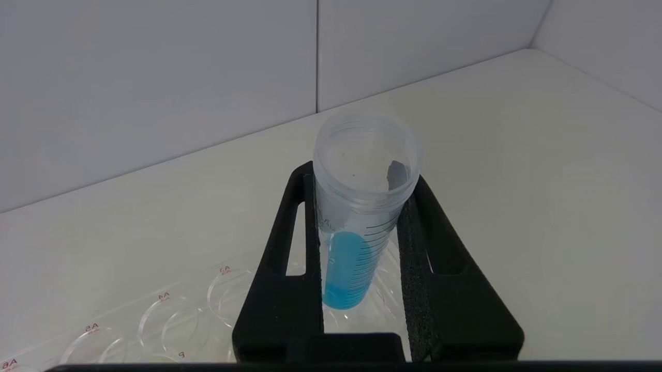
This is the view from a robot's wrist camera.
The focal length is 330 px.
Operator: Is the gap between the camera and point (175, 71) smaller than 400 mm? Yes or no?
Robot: Yes.
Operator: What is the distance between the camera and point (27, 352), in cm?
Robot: Roughly 23.8 cm.
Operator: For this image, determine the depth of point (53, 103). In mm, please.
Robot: Roughly 270 mm.
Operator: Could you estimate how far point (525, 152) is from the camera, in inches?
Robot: Roughly 15.5 in.
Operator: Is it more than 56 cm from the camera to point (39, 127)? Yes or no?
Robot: No.
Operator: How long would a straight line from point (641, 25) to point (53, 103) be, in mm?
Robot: Roughly 655 mm.
